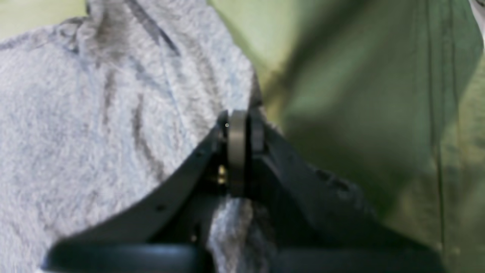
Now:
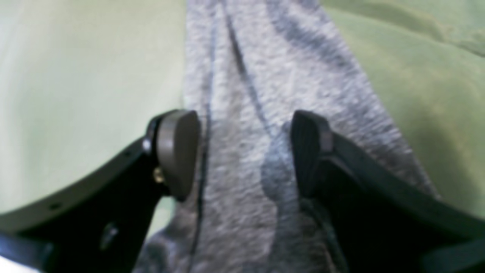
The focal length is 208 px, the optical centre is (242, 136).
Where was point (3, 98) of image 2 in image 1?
out of view
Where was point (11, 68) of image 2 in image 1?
out of view
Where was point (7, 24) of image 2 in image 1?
out of view
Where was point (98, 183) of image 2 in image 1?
on the gripper
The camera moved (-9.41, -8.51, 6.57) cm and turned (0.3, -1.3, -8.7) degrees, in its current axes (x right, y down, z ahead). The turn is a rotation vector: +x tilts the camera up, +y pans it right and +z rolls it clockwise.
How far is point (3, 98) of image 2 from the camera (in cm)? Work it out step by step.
Match in image 1: out of view, so can't triangulate
Depth by eye ≈ 13.7 cm
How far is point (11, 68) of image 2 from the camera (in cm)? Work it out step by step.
Match in image 1: out of view, so can't triangulate
Depth by eye ≈ 14.4 cm
